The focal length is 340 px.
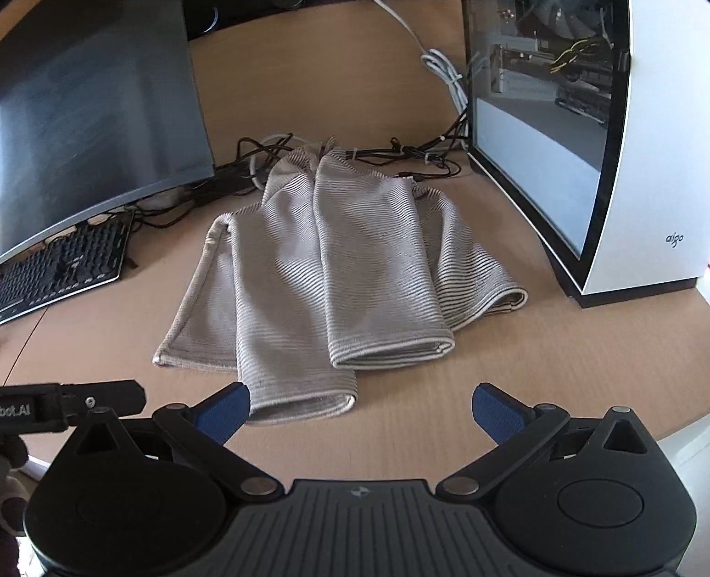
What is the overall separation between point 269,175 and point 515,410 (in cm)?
45.1

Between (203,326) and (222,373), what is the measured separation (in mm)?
61

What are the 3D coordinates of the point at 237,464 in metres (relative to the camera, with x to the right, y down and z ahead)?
(-0.024, 0.036, 0.061)

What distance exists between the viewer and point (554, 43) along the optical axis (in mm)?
214

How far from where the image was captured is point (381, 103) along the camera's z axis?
1.697 ft

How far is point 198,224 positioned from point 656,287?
0.604 metres

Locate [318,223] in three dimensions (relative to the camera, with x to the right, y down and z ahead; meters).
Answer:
(-0.038, -0.069, 0.359)

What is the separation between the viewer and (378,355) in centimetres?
24.2

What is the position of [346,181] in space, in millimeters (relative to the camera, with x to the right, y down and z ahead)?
(-11, -136, 422)

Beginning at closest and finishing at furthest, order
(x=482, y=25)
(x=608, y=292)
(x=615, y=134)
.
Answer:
(x=615, y=134)
(x=608, y=292)
(x=482, y=25)

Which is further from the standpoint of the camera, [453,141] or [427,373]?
[453,141]

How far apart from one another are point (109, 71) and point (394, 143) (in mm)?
466

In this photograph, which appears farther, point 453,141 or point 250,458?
point 453,141

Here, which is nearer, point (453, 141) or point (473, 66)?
point (473, 66)

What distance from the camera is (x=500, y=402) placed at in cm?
10.3

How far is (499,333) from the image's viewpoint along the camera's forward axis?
0.261 metres

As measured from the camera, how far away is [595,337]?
239mm

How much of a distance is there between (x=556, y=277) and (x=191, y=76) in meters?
0.462

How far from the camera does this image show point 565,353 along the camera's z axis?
0.235 meters

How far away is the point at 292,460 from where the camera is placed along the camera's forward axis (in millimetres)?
205

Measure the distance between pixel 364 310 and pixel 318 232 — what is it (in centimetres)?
12.3

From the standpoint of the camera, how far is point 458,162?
0.520 metres

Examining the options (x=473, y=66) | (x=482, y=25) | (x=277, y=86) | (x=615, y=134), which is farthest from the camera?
(x=277, y=86)
